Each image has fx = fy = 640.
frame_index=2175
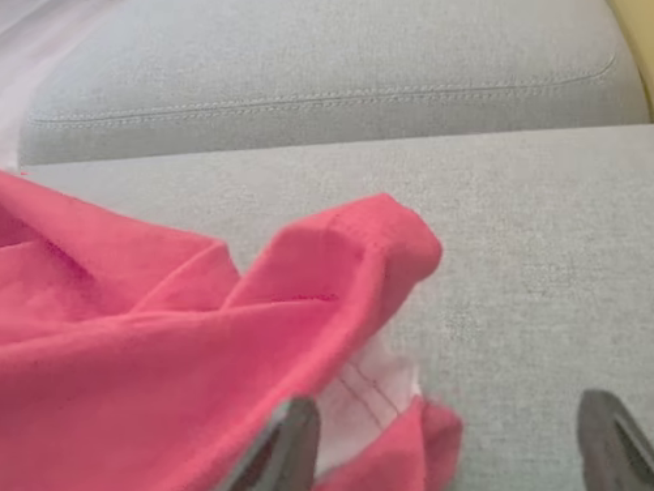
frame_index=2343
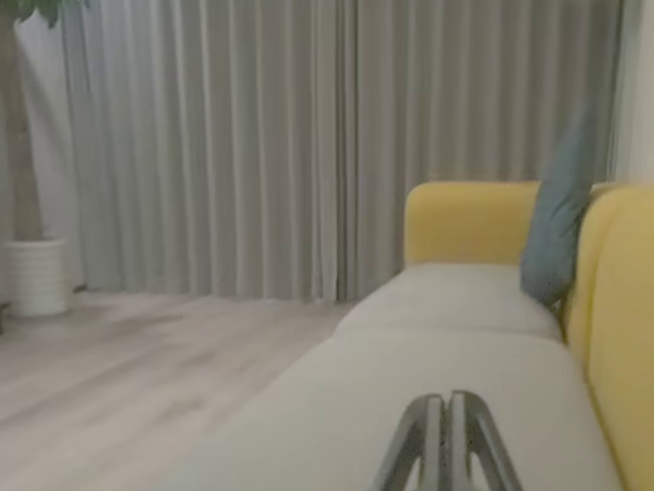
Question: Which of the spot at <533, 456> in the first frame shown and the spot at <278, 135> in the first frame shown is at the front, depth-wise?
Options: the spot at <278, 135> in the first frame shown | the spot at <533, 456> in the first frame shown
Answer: the spot at <533, 456> in the first frame shown

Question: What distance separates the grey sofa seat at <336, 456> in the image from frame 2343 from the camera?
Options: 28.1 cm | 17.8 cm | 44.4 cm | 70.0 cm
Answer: 70.0 cm

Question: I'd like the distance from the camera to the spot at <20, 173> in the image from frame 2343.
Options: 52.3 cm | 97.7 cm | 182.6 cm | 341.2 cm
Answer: 341.2 cm

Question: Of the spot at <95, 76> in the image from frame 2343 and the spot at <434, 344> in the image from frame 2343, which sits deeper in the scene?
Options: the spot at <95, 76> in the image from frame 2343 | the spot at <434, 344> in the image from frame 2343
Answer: the spot at <95, 76> in the image from frame 2343

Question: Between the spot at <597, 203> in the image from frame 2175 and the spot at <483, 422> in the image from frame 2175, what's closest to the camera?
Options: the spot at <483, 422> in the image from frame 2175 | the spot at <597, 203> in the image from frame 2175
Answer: the spot at <483, 422> in the image from frame 2175

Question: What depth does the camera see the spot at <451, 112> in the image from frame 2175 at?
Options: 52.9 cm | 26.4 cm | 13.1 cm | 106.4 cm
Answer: 52.9 cm

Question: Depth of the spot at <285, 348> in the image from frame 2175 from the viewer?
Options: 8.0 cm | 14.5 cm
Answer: 14.5 cm

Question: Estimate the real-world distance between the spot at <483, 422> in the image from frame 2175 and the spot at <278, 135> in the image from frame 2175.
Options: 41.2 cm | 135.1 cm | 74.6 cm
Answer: 41.2 cm

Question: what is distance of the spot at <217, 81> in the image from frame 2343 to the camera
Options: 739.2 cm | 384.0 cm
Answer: 384.0 cm

